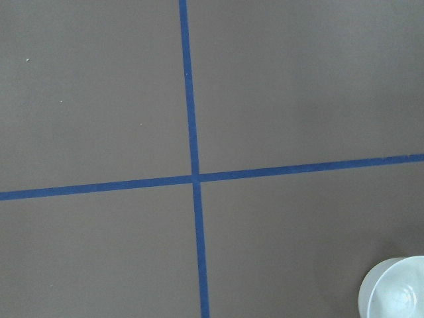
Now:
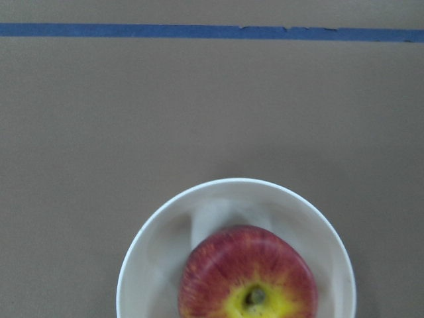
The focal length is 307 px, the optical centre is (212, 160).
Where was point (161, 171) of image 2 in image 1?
[343, 257]
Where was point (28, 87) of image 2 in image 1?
[263, 215]
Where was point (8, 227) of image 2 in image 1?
[264, 296]
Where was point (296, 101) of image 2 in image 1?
[410, 209]
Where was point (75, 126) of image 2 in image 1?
[293, 235]
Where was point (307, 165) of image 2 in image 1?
[420, 245]
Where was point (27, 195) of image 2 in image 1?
[272, 277]
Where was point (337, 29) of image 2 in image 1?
out of view
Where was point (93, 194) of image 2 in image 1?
[308, 273]
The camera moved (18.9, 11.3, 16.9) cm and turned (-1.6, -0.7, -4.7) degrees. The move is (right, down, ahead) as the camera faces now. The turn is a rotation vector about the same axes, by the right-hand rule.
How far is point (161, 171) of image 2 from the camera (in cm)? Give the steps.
In image 1: (343, 257)
Lens distortion: small
Without the rotation = (343, 257) rotated by (1.6, 0.7, 4.7) degrees = (338, 259)
Disparity in x = 338 − 161 = 177 px
Pixels from centre = 338 − 212 = 126 px
Depth = (focal length × move right − pixels from centre × move ahead) / disparity = (307 × 18.9 − 126 × 16.9) / 177 = (5802.3 − 2129.4) / 177 = 3672.9 / 177 = 20.8 cm
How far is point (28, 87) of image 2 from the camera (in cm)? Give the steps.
In image 1: (263, 215)
Lens distortion: small
Without the rotation = (263, 215) rotated by (1.6, 0.7, 4.7) degrees = (262, 210)
Disparity in x = 262 − 28 = 234 px
Pixels from centre = 262 − 212 = 50 px
Depth = (focal length × move right − pixels from centre × move ahead) / disparity = (307 × 18.9 − 50 × 16.9) / 234 = (5802.3 − 845) / 234 = 4957.3 / 234 = 21.2 cm
